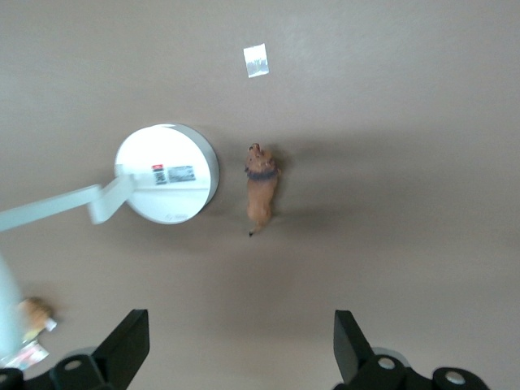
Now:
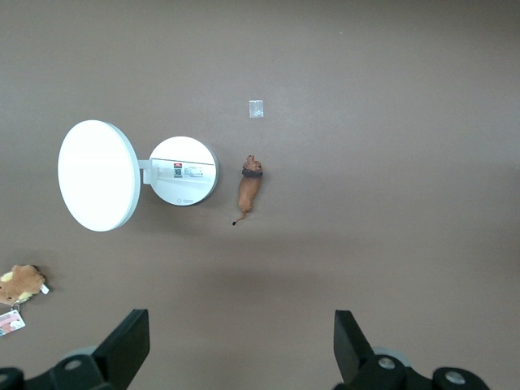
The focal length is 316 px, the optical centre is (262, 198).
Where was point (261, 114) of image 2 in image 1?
[264, 68]
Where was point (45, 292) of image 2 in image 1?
[53, 326]
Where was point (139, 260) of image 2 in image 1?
[143, 285]
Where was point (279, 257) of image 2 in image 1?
[320, 269]
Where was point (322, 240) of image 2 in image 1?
[381, 244]
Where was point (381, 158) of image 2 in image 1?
[473, 110]
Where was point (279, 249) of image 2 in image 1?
[318, 259]
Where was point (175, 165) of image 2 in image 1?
[154, 167]
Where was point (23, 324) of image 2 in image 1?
[45, 355]
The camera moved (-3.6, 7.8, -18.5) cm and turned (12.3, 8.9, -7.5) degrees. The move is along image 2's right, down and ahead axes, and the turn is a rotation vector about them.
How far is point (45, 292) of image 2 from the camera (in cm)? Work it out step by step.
Same point in image 1: (53, 326)
Lens distortion: small
Corrected for the turn = (53, 326) rotated by (-12.3, -8.9, 7.5) degrees = (-85, 399)
Disparity in x = -85 - 45 = -130 px
Pixels from centre = -85 - 262 = -347 px
Depth = (focal length · move right - pixels from centre · move ahead) / disparity = (316 · (-3.6) - (-347) · (-18.5)) / (-130) = (-1137.6 - 6419.5) / (-130) = -7557.1 / (-130) = 58.1 cm
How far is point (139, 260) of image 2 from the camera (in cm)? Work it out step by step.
Same point in image 1: (143, 285)
Lens distortion: small
Corrected for the turn = (143, 285) rotated by (-12.3, -8.9, 7.5) degrees = (52, 351)
Disparity in y = 351 - 260 = 91 px
Pixels from centre = 351 - 198 = 153 px
Depth = (focal length · move down - pixels from centre · move ahead) / disparity = (316 · 7.8 - 153 · (-18.5)) / 91 = (2464.8 - (-2830.5)) / 91 = 5295.3 / 91 = 58.2 cm
